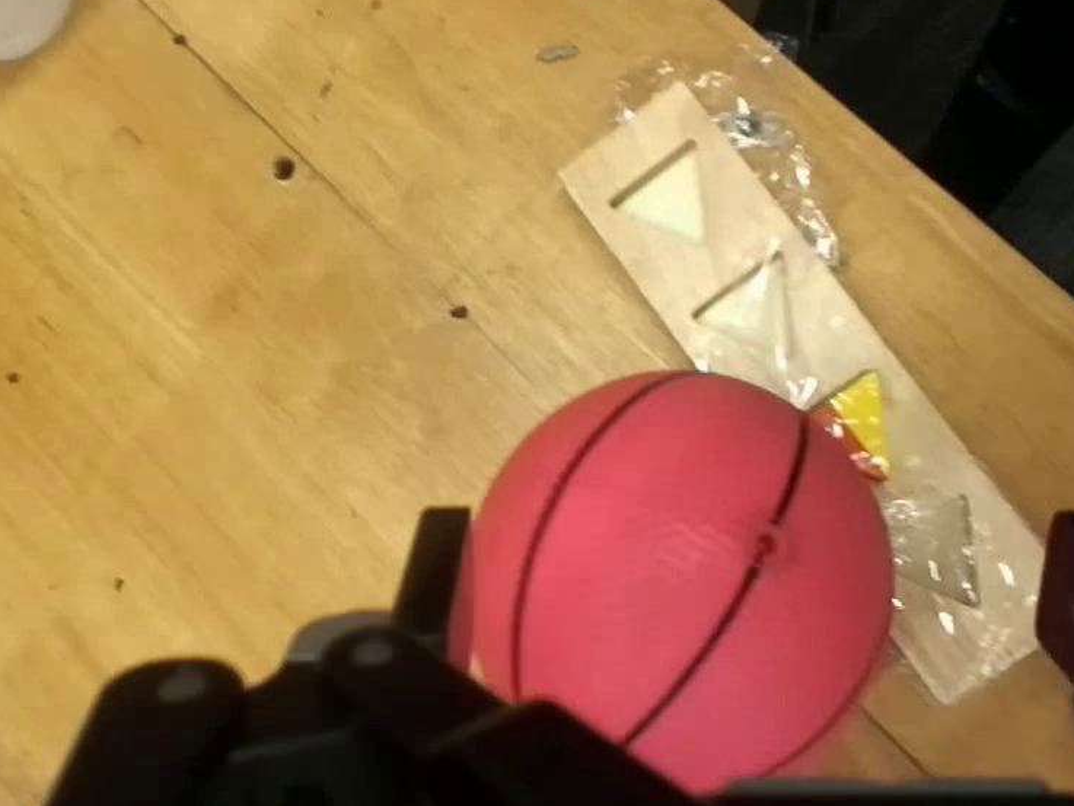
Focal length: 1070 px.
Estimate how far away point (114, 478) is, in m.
0.404
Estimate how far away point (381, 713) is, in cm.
10.4
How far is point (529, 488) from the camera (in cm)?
27.0
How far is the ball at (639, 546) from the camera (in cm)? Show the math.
Real size: about 10.8 cm
Edge pixels: (495, 475), (877, 664)
Size in pixels = sqrt((877 - 495)^2 + (664 - 475)^2) = 426 px
Depth = focal length * real size / size in pixels = 1070 * 10.8 / 426 = 27.1 cm
